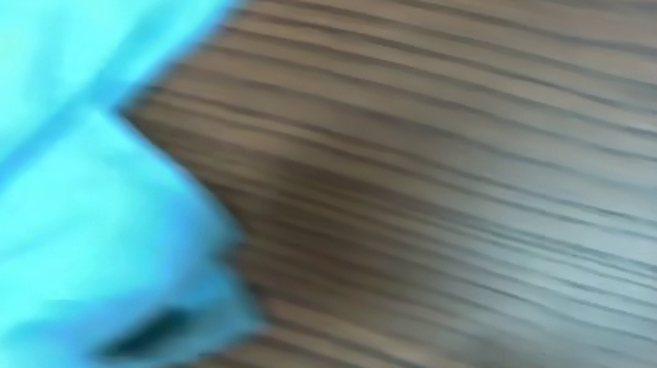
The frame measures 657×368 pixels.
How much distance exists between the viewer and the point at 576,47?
0.156m

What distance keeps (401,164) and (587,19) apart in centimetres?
6.7

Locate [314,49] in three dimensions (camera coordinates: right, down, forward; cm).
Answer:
(-0.4, -4.1, 16.9)

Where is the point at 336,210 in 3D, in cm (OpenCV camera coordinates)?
(0.2, 0.8, 15.9)

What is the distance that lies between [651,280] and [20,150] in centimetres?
19.4

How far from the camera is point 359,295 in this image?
155mm

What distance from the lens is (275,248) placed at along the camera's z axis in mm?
161

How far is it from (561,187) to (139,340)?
0.132 metres

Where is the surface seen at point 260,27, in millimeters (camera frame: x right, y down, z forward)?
(-21, -48, 173)

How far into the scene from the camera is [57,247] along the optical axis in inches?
6.76

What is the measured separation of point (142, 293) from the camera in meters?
0.165

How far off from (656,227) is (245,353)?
12.0cm

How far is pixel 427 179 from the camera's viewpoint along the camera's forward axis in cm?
15.7

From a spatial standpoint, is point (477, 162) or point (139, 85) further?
point (139, 85)

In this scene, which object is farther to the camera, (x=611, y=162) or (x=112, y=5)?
(x=112, y=5)

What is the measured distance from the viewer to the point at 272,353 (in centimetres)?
15.6

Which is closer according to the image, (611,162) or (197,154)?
(611,162)

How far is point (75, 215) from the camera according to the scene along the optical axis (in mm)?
172

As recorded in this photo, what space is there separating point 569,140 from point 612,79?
0.021 meters

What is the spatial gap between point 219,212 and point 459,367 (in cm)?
8.4

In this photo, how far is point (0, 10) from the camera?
184 millimetres
